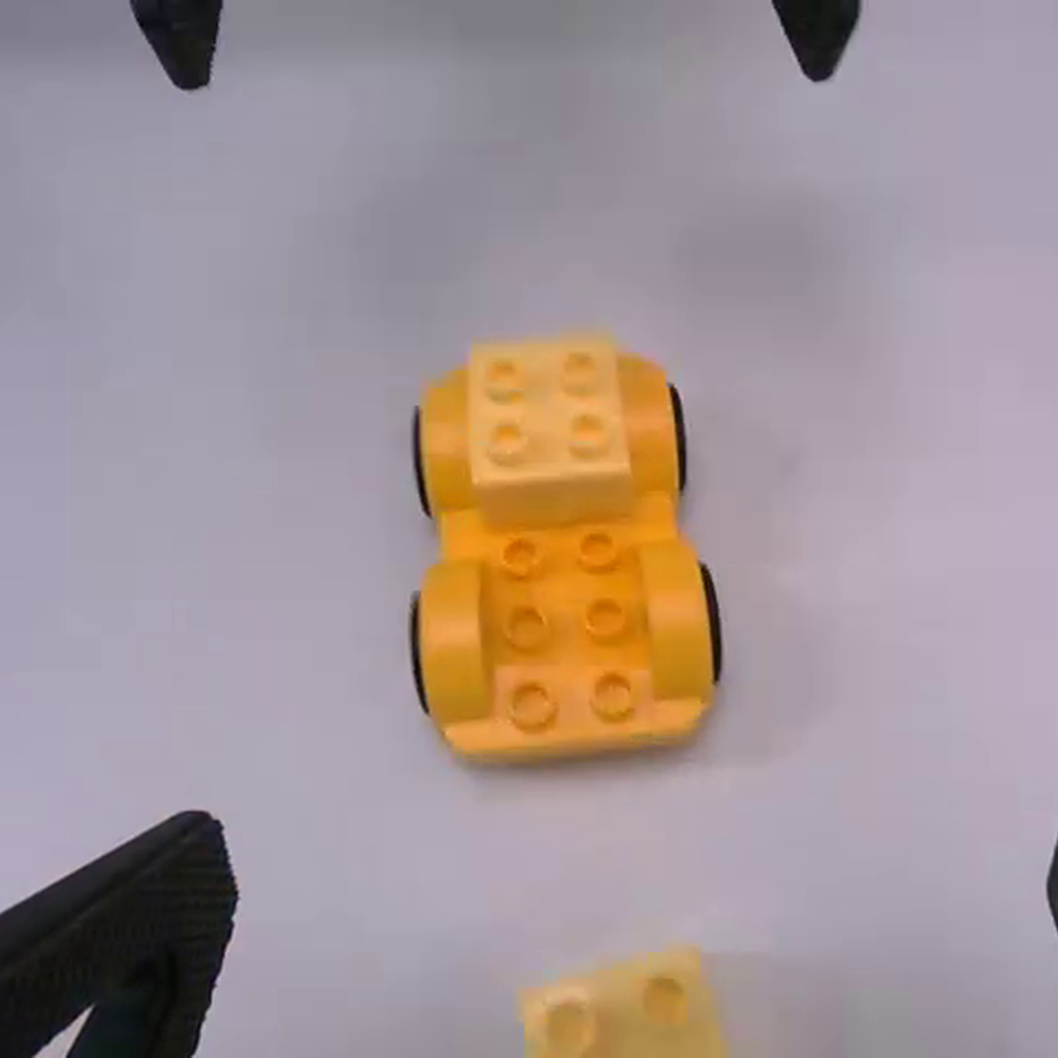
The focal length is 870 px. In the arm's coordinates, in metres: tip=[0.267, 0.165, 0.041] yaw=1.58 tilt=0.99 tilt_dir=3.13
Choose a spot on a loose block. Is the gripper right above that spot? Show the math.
Loose block: pixel (624, 1010)
Spot straight below the gripper: (630, 940)
Error right in the image ~ -0.001 m
Error up in the image ~ -0.013 m
Image right, in the arm's axes = (cos(yaw), sin(yaw)) = (cos(1.58), sin(1.58)) = (-0.009, 1.000)
Image up, in the arm's axes = (-sin(yaw), cos(yaw)) = (-1.000, -0.009)
Move = error right * image right + error up * image up = -0.001 * (-0.009, 1.000) + (-0.013) * (-1.000, -0.009) = (0.013, -0.001) m
Goal = tip + move = (0.267, 0.165) + (0.013, -0.001) = (0.280, 0.164) m
Distance to move = sqrt(0.013**2 + (-0.001)**2) = 0.013 m
Lined up (within 0.02 m)? 0.013 < 0.02, so yes
